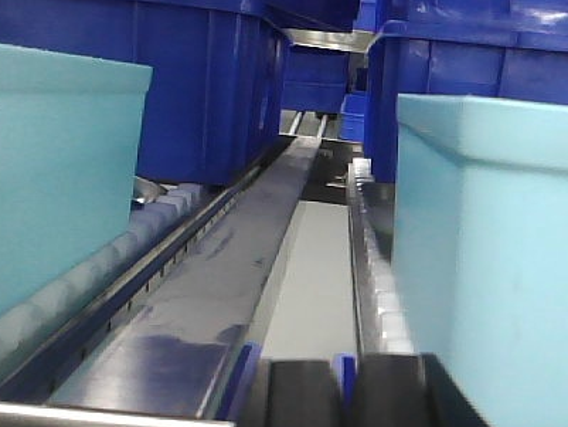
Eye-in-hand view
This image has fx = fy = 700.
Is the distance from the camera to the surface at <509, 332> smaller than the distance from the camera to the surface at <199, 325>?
Yes.
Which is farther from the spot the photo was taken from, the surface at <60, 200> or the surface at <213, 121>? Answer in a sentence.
Seen from the camera, of the surface at <60, 200> and the surface at <213, 121> the further one is the surface at <213, 121>.
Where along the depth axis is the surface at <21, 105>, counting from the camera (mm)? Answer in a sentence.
In camera coordinates, the surface at <21, 105> has a depth of 298 millimeters.
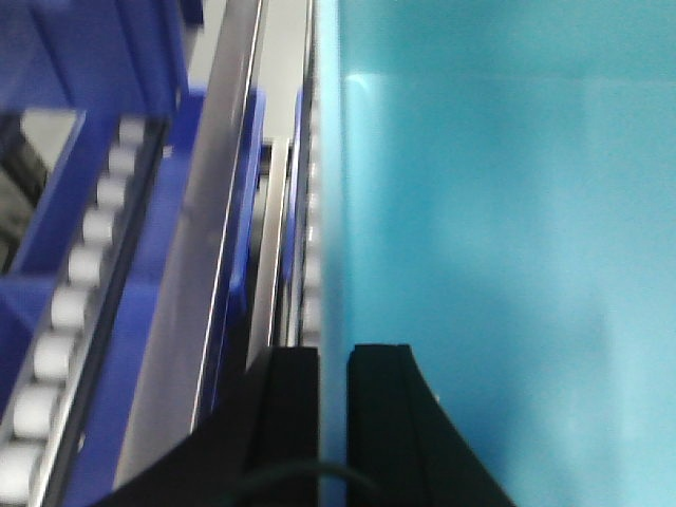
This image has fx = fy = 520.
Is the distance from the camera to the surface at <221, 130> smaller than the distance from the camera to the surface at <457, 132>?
No.
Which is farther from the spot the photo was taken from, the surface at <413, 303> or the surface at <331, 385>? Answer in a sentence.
Seen from the camera, of the surface at <413, 303> and the surface at <331, 385> the further one is the surface at <413, 303>.
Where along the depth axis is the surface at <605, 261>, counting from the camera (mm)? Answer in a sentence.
In camera coordinates, the surface at <605, 261> has a depth of 201 millimeters.
